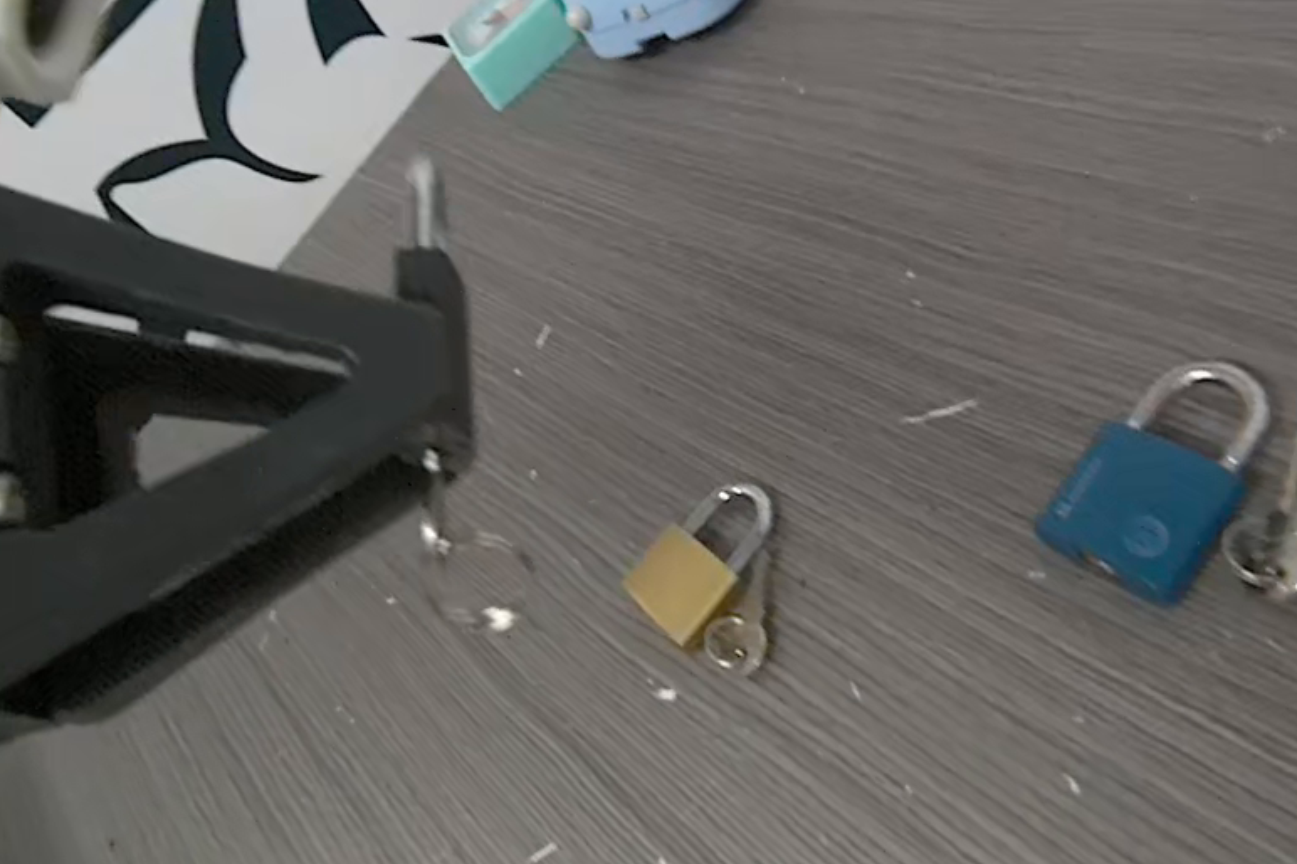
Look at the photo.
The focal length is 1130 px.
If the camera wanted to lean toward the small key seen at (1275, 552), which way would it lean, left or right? Right.
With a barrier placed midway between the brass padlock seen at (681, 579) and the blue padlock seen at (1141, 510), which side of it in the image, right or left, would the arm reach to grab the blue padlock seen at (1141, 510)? Right.
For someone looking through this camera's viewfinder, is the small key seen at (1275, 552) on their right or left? Right.
